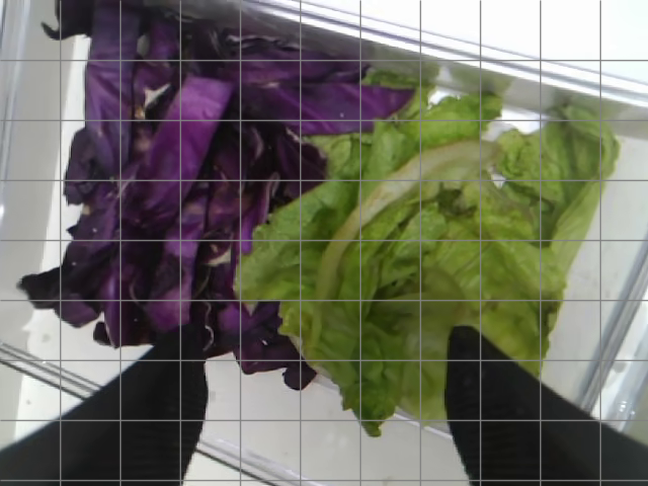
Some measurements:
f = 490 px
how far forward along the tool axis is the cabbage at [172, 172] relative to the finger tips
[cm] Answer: about 7.0 centimeters
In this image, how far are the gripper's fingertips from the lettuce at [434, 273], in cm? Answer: about 5.8 centimeters
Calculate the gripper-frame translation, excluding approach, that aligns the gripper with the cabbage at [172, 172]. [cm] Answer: left 5.3 centimeters, up 2.9 centimeters
